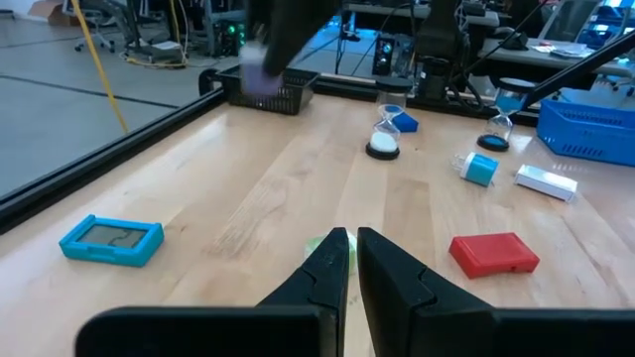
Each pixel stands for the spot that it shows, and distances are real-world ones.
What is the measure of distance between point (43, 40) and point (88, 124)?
3058 mm

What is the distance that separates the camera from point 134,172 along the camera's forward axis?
35.4 cm

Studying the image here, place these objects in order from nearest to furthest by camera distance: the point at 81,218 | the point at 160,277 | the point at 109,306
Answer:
the point at 109,306
the point at 160,277
the point at 81,218

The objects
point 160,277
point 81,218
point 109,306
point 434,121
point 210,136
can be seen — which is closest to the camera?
point 109,306

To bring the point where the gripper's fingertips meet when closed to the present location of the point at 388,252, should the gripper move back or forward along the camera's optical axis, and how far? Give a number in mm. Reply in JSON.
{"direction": "back", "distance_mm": 25}

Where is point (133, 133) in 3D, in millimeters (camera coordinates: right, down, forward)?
(-229, -60, 392)

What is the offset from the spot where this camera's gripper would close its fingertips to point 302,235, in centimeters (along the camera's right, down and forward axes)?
(-2.6, 2.9, 17.8)

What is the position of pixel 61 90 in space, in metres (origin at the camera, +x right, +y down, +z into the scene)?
(-2.243, -0.792, 2.754)

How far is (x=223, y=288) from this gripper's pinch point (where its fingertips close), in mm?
156

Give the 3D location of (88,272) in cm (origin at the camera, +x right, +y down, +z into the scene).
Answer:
(-16.9, 6.6, 23.2)

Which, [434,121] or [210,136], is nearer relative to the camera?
[210,136]

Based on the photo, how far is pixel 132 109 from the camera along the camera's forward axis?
8.325 feet

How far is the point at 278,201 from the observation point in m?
0.327

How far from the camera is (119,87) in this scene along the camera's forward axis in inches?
115.39

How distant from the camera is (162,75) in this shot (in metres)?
3.334

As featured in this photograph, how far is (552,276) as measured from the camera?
0.878 ft

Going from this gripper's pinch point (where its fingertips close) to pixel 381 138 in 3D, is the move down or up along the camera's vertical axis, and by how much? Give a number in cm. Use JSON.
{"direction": "up", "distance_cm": 7.7}

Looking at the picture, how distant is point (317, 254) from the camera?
0.273 ft

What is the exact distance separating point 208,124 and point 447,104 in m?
0.433

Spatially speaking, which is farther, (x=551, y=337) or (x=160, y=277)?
(x=160, y=277)

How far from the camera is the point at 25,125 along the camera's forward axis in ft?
7.017

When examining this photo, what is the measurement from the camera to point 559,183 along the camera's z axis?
372 millimetres

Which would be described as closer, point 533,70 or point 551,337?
point 551,337

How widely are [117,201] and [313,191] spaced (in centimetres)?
19.2

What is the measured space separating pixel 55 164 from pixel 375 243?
223.1cm

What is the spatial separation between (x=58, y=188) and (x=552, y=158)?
0.620 m

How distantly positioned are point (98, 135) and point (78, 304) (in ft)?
7.599
